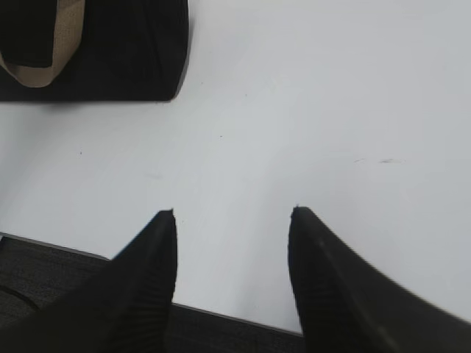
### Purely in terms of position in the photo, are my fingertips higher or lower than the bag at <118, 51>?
lower

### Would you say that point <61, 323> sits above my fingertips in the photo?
no

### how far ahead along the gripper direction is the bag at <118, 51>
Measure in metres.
roughly 0.290 metres

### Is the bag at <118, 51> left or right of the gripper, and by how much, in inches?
left by 4.4 inches

